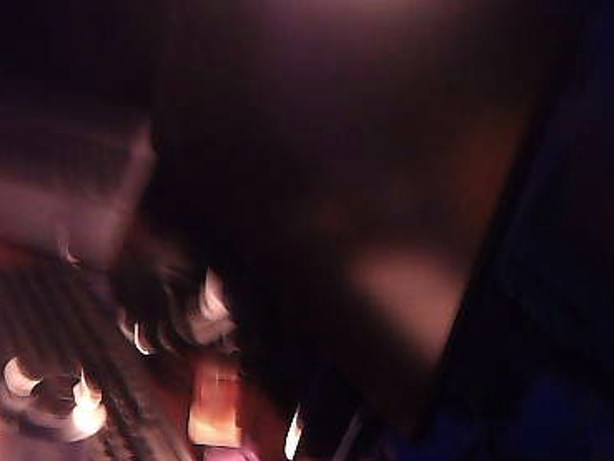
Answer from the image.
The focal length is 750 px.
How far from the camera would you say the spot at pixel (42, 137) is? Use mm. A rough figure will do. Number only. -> 1174
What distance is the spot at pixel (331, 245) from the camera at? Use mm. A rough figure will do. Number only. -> 792
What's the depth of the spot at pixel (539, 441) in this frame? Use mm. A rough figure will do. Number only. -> 909
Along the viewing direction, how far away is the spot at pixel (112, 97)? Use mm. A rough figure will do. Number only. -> 1210
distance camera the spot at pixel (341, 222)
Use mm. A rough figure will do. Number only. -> 774
